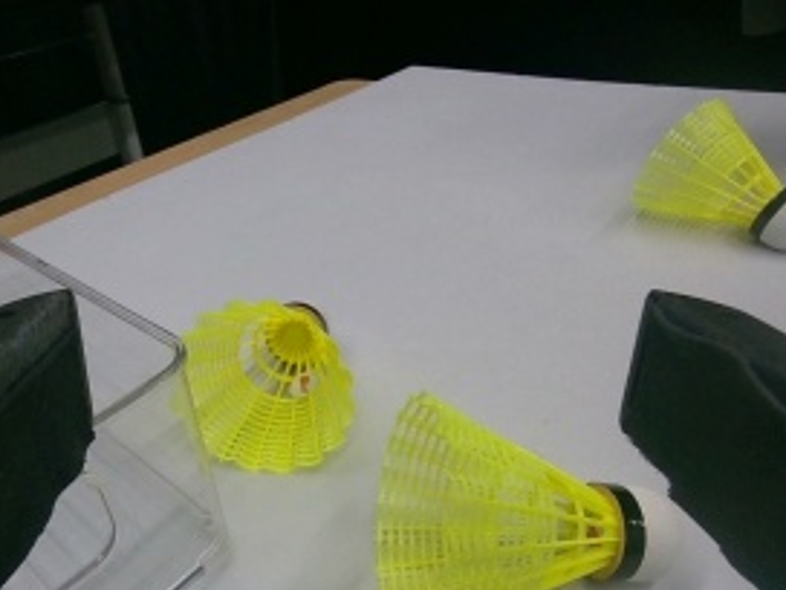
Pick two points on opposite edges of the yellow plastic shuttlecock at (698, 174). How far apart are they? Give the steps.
Physical size: about 7.0 cm
Endpoints: (665, 138), (760, 242)
Size in the image = sqrt((760 - 665)^2 + (242 - 138)^2) = 141 px
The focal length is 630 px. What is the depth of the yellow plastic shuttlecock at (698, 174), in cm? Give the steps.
Distance from the camera = focal length * physical size / size in the image = 630 * 7.0 / 141 = 31.3 cm
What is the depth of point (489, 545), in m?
0.165
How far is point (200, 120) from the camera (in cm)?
199.2
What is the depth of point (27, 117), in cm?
167.8
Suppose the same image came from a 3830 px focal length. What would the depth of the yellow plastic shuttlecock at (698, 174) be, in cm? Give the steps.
Distance from the camera = focal length * physical size / size in the image = 3830 * 7.0 / 141 = 190.1 cm
